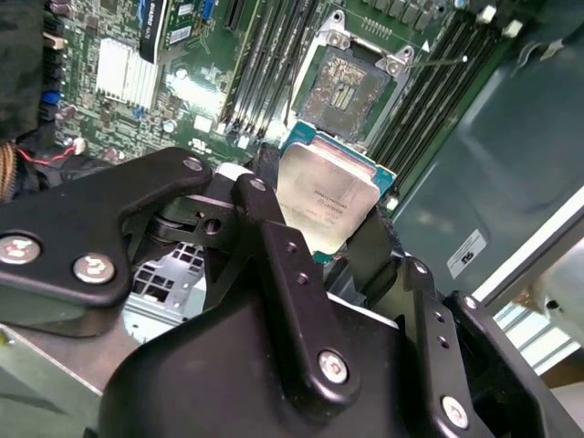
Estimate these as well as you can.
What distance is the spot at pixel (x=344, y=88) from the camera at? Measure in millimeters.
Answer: 277
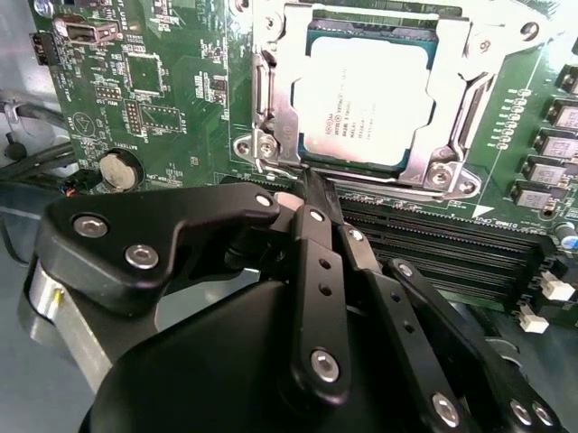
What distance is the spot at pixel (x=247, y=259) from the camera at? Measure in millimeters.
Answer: 113
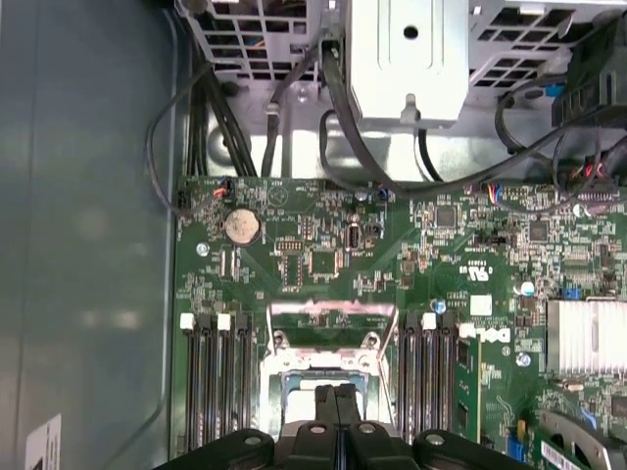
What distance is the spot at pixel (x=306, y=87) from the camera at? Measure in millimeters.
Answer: 250
